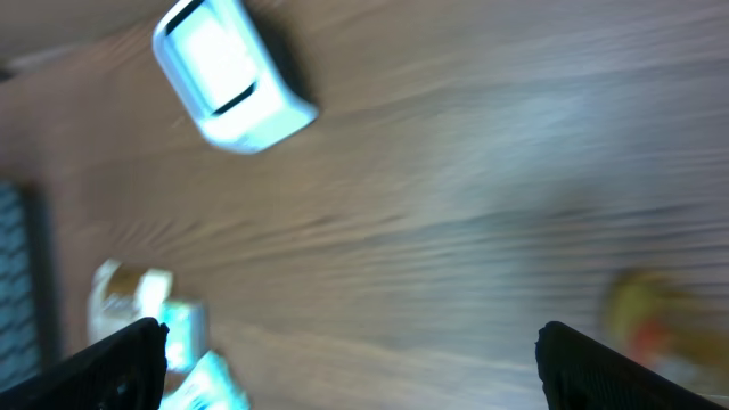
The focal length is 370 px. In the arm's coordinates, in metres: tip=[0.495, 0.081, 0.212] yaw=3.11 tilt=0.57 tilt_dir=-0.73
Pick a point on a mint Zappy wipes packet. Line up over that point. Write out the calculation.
Mint Zappy wipes packet: at (209, 392)
Going straight down, the gripper lands at: (483, 229)
Error right in the image ≈ -0.289 m
Error up in the image ≈ -0.204 m
Image right, in the arm's axes = (cos(yaw), sin(yaw)) = (cos(3.11), sin(3.11)) = (-1.000, 0.032)
Image up, in the arm's axes = (-sin(yaw), cos(yaw)) = (-0.032, -1.000)
Move = error right × image right + error up × image up = -0.289 × (-1.000, 0.032) + (-0.204) × (-0.032, -1.000) = (0.296, 0.195) m
Target = tip + move = (0.495, 0.081) + (0.296, 0.195) = (0.791, 0.276) m
Distance to move = √(0.296² + 0.195²) = 0.354 m
Already lined up (within 0.02 m)? 0.354 ≥ 0.02, so no
